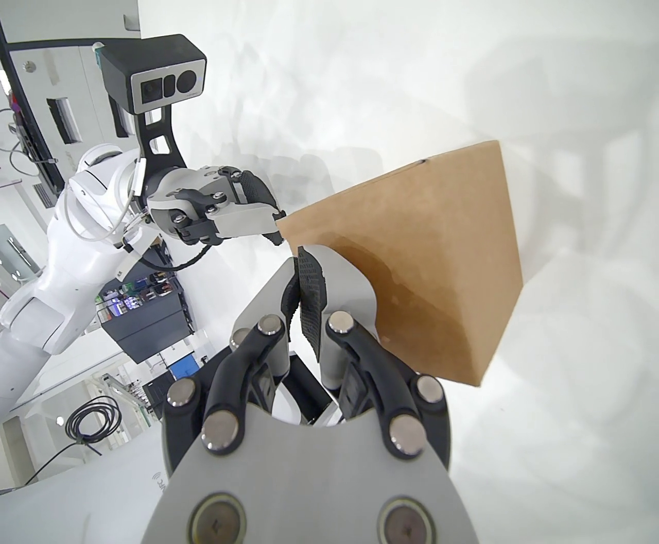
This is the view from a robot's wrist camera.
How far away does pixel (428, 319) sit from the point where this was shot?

Pixel (428, 319) sits about 9.2 cm away.

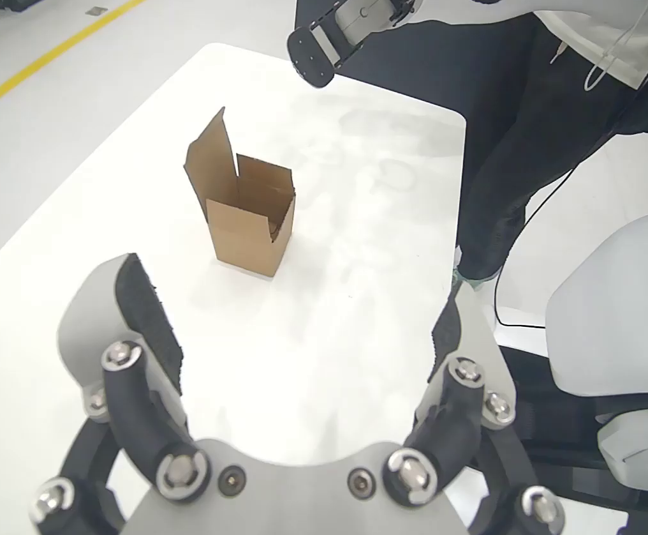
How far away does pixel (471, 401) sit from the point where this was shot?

Pixel (471, 401) sits about 8.1 cm away.

